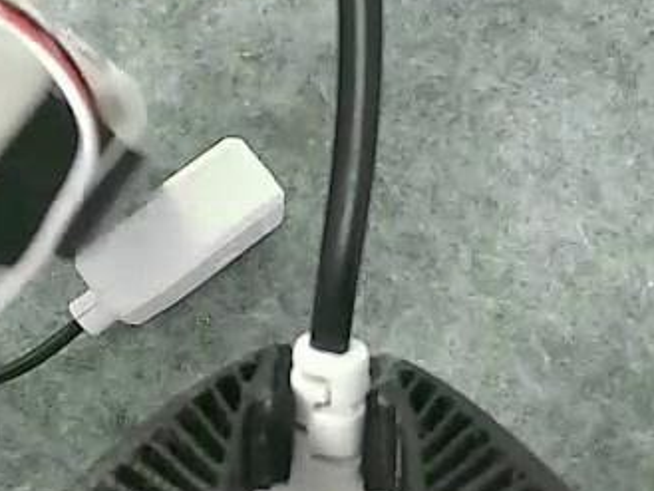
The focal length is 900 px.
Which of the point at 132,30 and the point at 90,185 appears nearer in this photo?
the point at 90,185

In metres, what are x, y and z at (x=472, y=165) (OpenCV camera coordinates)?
(0.040, -0.022, 0.246)

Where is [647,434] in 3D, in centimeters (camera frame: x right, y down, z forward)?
(7.9, 4.7, 22.3)

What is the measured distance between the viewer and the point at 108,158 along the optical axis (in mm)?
150

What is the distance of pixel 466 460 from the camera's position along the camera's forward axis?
0.357 ft

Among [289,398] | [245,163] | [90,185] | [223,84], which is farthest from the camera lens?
[223,84]

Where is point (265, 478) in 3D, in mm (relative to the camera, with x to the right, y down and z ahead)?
(-8, 30, 119)

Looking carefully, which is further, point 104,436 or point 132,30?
point 132,30

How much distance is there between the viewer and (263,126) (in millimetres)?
253

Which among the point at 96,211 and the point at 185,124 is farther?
the point at 185,124

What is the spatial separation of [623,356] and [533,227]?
0.040 m

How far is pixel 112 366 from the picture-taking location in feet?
0.759

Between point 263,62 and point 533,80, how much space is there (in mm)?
77

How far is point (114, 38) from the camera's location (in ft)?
0.866

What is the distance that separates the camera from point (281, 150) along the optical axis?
251mm

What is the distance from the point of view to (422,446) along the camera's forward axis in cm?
11.1

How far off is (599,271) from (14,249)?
0.496 feet

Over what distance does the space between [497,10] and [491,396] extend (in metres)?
0.112

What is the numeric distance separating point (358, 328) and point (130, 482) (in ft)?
0.454

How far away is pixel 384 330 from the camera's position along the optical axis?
0.234 m

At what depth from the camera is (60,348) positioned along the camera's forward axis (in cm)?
23.2

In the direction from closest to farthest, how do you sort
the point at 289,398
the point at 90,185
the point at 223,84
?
the point at 289,398 → the point at 90,185 → the point at 223,84
